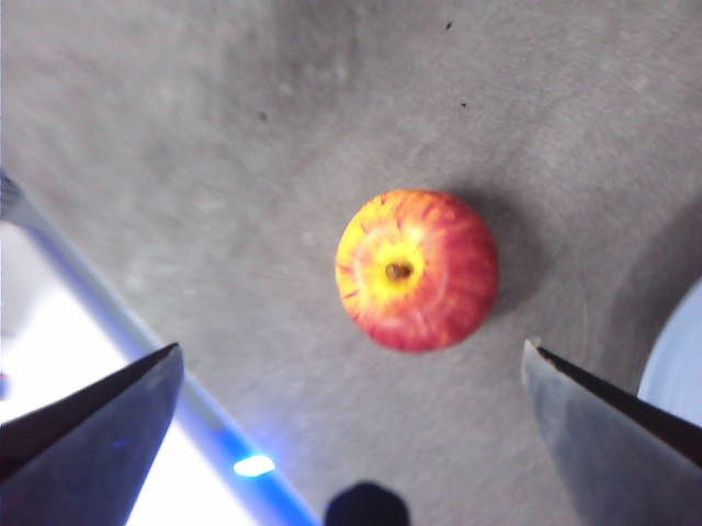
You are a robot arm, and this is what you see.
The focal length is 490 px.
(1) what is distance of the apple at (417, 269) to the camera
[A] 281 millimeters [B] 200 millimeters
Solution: B
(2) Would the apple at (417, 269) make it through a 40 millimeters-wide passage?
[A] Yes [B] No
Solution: B
